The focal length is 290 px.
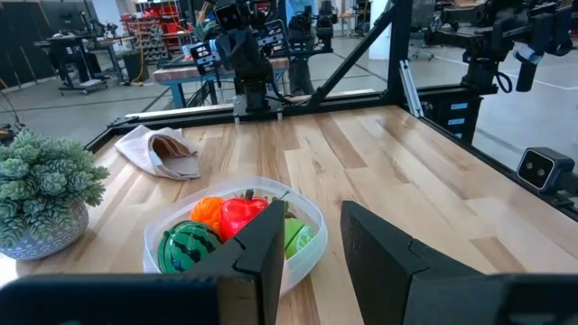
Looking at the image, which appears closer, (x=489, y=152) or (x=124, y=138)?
(x=124, y=138)

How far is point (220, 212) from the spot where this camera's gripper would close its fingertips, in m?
0.21

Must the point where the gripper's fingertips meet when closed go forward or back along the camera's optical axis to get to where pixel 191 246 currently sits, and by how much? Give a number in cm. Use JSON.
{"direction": "forward", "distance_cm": 15.4}

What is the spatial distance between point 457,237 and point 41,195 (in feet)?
1.50

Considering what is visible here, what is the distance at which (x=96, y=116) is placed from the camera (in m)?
3.69

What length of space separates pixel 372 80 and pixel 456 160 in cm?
371.0

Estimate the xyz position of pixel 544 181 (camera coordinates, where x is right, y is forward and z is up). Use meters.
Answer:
(0.323, 0.369, -0.021)

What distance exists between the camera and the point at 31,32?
15.050ft

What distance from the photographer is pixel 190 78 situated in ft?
5.32

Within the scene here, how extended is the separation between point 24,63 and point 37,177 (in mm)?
6099

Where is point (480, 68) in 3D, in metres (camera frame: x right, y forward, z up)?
(0.493, 0.753, 0.253)

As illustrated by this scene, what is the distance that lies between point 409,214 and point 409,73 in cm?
47.4

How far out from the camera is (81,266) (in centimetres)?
32.9

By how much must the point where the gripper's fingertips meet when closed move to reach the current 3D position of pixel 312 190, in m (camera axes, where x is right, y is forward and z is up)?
(0.022, 0.323, -0.017)

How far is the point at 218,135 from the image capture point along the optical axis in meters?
0.65

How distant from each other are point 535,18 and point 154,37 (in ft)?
19.73

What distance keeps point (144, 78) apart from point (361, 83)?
153.85 inches

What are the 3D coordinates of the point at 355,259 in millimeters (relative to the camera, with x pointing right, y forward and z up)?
(20, 89, -29)

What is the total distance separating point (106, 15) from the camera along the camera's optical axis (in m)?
5.04

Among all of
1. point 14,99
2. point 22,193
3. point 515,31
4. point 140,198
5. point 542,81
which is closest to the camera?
point 22,193

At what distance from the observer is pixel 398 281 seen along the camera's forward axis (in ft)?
0.21

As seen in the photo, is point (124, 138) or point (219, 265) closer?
point (219, 265)

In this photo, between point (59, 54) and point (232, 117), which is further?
point (59, 54)

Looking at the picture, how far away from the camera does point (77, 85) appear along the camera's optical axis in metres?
4.93

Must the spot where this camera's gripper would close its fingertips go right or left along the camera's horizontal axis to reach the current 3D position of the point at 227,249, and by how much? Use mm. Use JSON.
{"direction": "left", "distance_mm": 25}

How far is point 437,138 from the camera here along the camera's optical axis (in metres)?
0.56

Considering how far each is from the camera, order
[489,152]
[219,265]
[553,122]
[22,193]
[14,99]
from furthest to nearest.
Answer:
[14,99] > [553,122] > [489,152] > [22,193] > [219,265]
